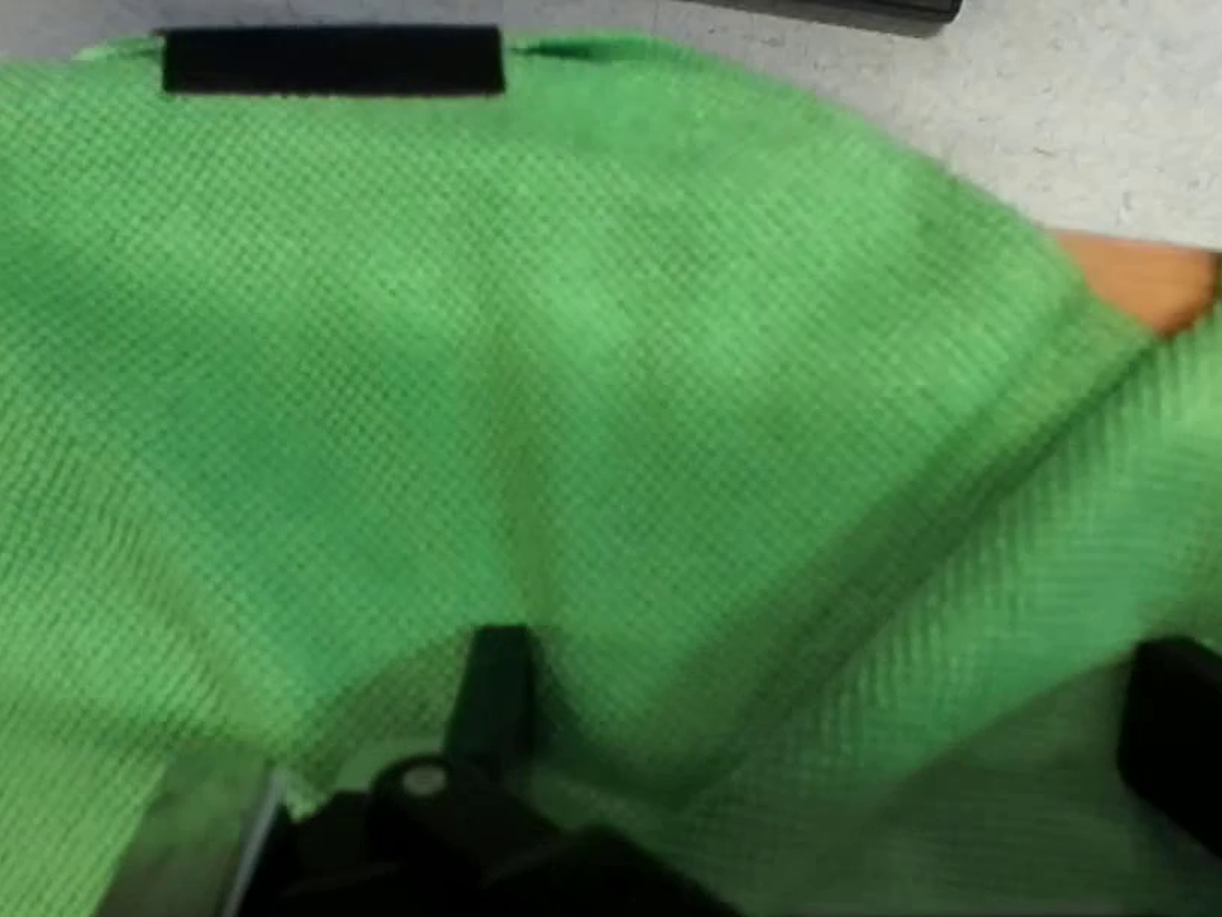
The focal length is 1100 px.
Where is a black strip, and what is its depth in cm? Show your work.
Position in the image: (332, 62)
Edge pixels: (163, 61), (501, 61)
Size in pixels = 501 - 163 = 338 px
Real size ≈ 4.7 cm
Distance from the camera = focal length × real size / size in pixels = 1100 × 4.7 / 338 = 15.3 cm
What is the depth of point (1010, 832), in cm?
15.4
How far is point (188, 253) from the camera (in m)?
0.153
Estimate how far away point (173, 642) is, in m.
0.157
